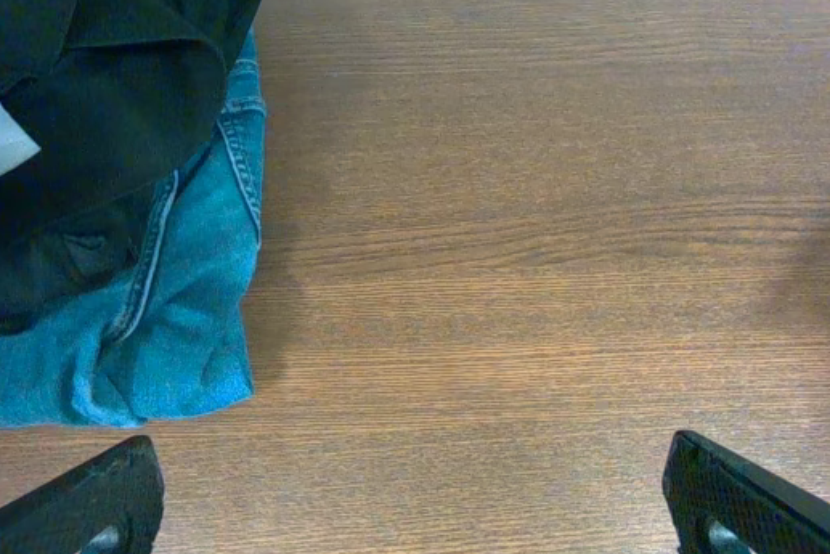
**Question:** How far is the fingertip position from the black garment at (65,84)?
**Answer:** 24.1 centimeters

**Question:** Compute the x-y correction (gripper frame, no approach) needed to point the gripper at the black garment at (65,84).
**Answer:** left 15.8 centimeters, then up 4.8 centimeters

